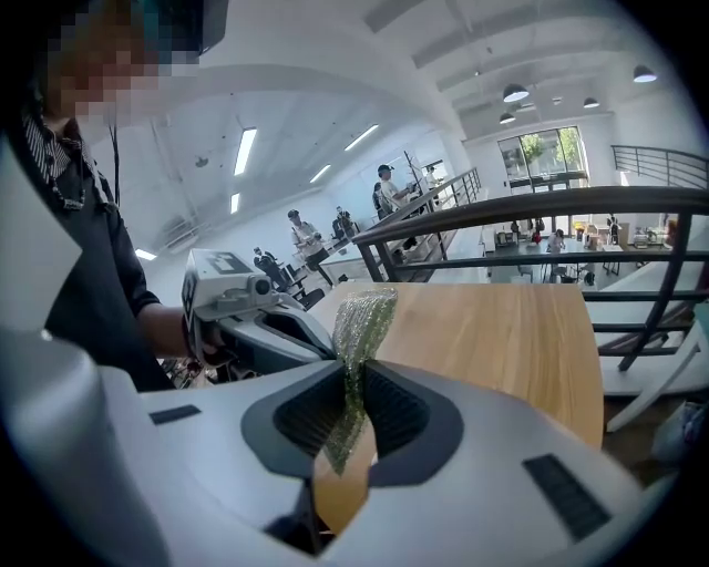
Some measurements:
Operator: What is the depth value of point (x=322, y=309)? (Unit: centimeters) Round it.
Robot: Somewhere near 93 centimeters.
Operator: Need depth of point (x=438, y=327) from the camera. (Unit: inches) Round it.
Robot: Approximately 19 inches.
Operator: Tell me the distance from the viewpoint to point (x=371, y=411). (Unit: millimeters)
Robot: The camera is 91 millimeters from point (x=371, y=411).
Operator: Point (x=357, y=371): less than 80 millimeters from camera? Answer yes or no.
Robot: No.
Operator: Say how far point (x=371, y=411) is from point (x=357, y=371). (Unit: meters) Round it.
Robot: About 0.03 meters, straight-line.
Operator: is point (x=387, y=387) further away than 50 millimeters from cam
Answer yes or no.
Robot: Yes.
